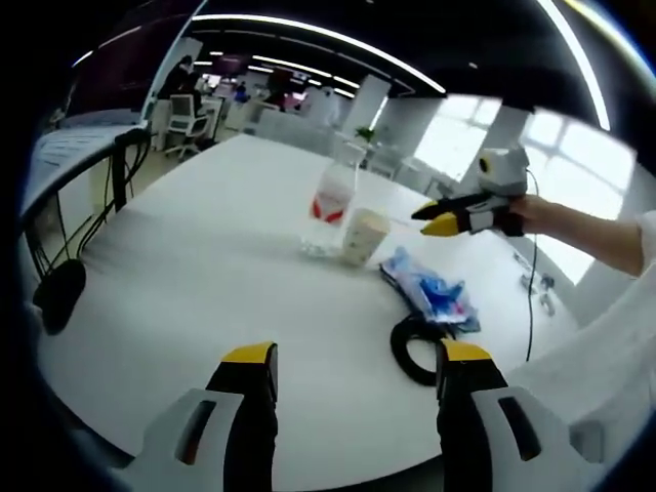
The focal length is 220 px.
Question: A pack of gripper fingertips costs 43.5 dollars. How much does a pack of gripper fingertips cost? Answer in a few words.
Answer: 43.5 dollars

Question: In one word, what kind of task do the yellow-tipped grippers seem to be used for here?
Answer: Grasping

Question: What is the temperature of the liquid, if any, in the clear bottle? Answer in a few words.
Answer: Can't tell from the photo.

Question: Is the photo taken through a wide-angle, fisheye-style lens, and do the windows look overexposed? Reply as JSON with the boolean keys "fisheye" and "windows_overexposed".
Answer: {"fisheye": true, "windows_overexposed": true}

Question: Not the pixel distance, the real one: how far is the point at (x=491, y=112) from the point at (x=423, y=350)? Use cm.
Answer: 391.3

